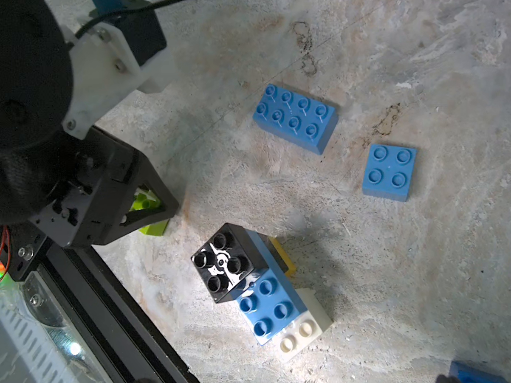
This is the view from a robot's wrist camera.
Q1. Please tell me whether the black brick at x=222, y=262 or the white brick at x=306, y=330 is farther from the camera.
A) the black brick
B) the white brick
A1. B)

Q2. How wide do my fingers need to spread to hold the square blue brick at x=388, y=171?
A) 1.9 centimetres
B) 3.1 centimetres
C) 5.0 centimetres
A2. B)

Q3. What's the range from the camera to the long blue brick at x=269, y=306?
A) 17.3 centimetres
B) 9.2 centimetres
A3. A)

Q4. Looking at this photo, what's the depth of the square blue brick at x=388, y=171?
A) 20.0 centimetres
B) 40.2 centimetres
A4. A)

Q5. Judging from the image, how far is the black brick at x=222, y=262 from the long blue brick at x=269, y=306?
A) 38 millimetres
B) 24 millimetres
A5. A)

